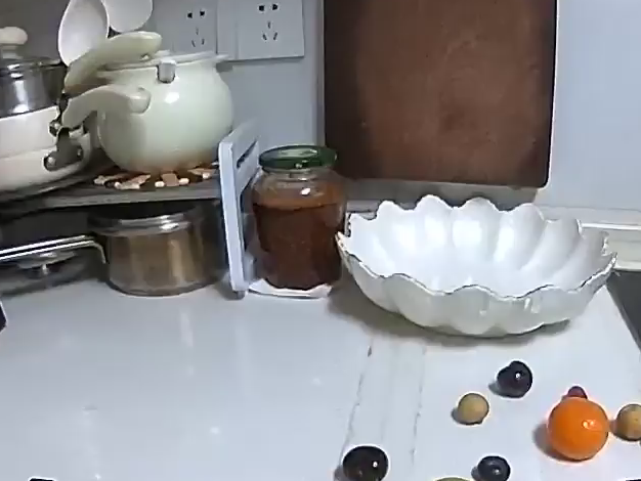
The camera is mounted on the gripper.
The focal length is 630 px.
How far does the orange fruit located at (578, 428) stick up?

3.6 cm.

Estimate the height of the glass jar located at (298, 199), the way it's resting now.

14.6 cm.

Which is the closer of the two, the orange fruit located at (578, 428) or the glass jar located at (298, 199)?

The orange fruit.

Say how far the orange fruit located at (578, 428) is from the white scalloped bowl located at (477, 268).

33.8 cm.

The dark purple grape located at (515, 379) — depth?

47.8 cm.

